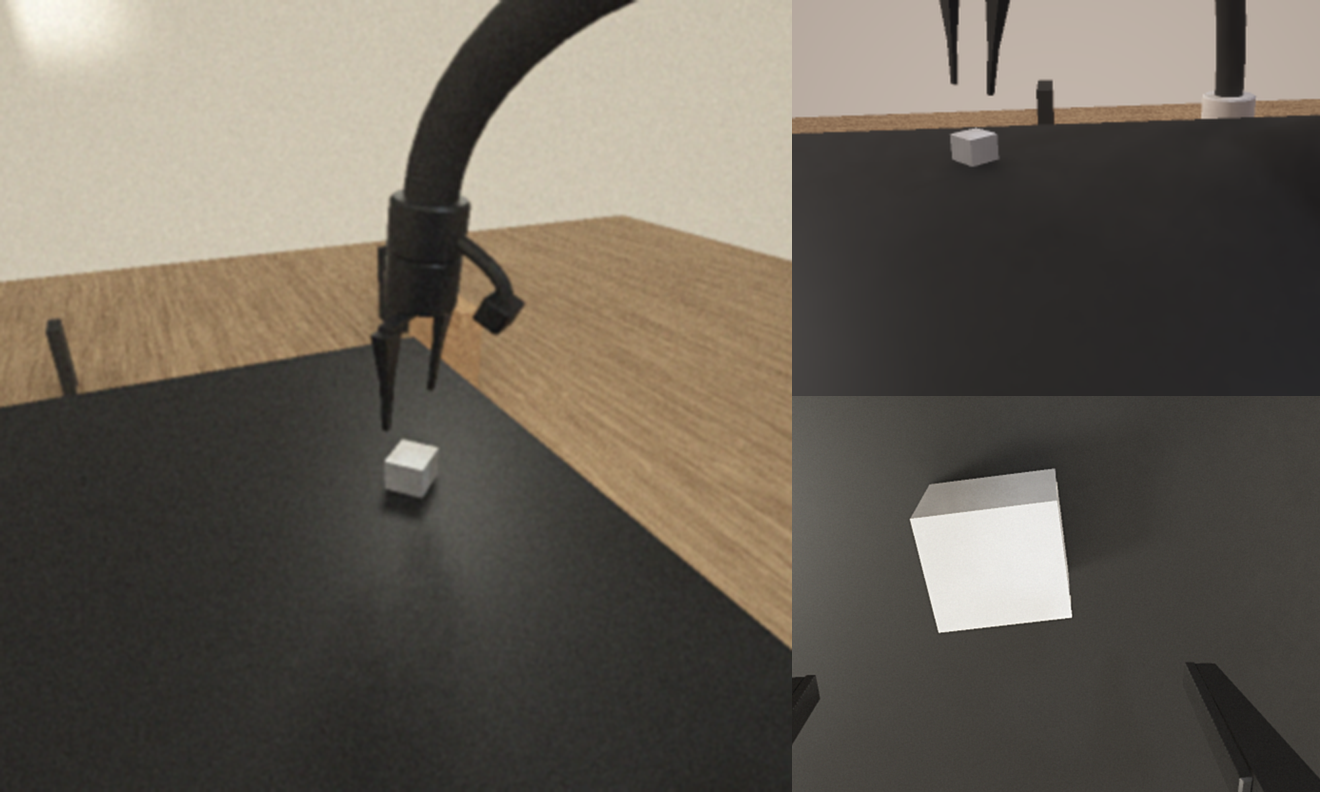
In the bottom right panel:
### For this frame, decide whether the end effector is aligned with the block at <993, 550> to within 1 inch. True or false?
True.

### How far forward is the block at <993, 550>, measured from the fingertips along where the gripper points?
In the gripper's forward direction, the gap from the tips to the block at <993, 550> measures 5.8 centimeters.

